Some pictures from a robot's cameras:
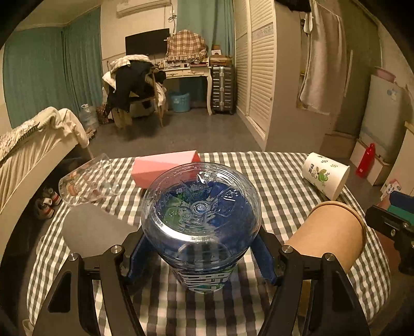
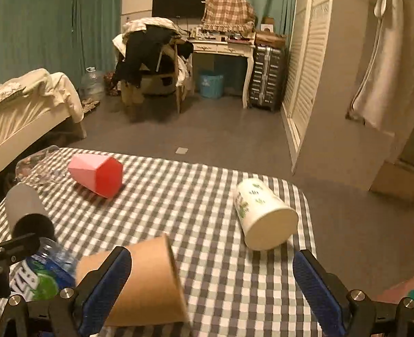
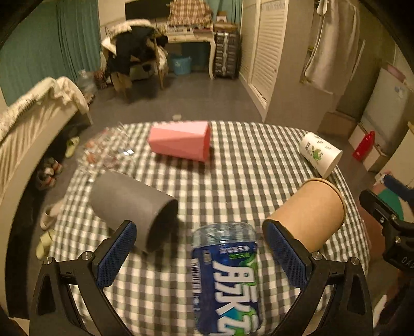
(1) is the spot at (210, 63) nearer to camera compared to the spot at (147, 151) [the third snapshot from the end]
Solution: No
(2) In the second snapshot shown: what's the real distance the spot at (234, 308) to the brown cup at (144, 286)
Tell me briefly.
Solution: Best guess: 11.1 cm.
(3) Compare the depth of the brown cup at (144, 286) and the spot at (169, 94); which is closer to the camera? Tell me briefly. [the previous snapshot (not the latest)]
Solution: The brown cup at (144, 286), by the look of it.
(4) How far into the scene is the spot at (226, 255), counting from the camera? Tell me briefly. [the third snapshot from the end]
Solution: Depth: 7.1 cm.
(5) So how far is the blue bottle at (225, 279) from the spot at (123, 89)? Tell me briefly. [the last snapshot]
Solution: Best guess: 199.3 cm.
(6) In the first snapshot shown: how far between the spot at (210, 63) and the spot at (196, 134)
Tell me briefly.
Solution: Close to 110.5 cm.
